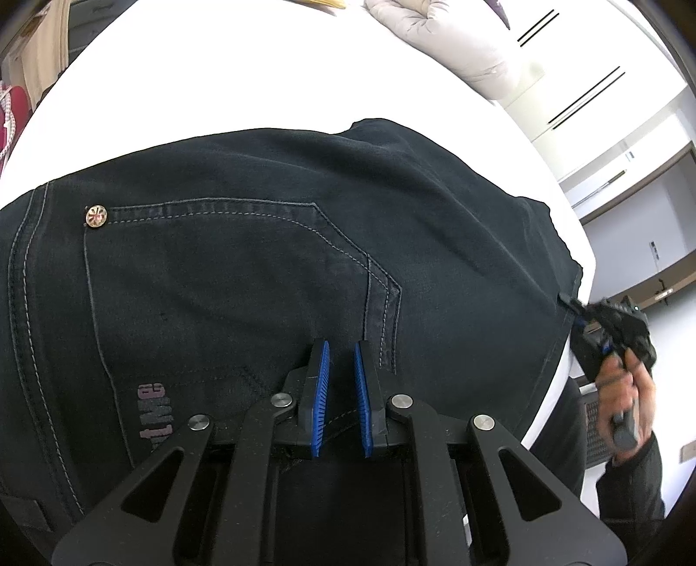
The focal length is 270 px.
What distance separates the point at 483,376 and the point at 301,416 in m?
0.167

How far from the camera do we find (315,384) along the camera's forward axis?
85 millimetres

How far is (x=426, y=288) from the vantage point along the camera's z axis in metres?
0.169

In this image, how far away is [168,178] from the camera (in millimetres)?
110

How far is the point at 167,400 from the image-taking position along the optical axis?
8.8cm

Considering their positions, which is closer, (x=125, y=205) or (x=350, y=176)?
(x=125, y=205)

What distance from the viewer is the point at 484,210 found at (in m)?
0.235

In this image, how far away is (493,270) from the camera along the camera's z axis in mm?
205

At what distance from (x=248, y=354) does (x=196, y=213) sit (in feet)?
0.231

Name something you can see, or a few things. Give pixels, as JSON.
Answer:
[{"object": "white table", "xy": [217, 78]}, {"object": "cream padded jacket", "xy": [434, 39]}]

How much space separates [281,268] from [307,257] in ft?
0.048

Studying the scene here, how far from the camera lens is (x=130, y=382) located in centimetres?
8.2

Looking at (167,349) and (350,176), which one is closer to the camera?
(167,349)

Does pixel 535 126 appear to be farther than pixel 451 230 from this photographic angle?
Yes

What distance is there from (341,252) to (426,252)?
0.066 metres

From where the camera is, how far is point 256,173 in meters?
0.131

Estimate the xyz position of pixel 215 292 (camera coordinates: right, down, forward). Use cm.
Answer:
(-5.5, 0.4, 11.0)

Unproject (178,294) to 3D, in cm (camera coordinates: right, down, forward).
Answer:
(-7.1, 0.5, 10.2)
